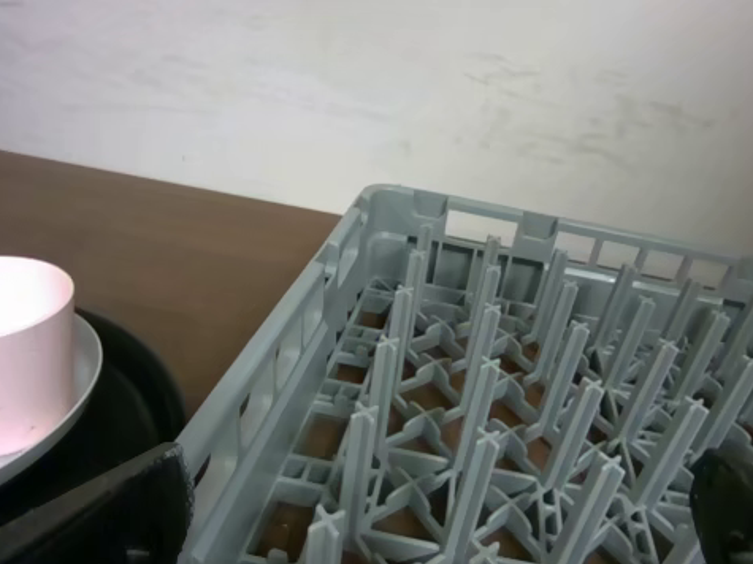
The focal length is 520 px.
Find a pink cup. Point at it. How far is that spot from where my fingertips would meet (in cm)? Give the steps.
Where the fingertips would meet: pixel (433, 472), depth: about 9.5 cm
Pink cup: pixel (0, 295), depth: about 27.1 cm
Forward = object depth - fingertip depth = 27.1 - 9.5 = 17.6 cm
Right of the fingertips: about -23.1 cm
Down from the fingertips: about -2.8 cm
Straight-line distance = sqrt(forward^2 + right^2 + down^2) = sqrt(17.6^2 + (-23.1)^2 + (-2.8)^2) = 29.2 cm
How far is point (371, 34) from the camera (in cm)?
53.4
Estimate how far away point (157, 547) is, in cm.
8.6
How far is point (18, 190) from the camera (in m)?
0.547
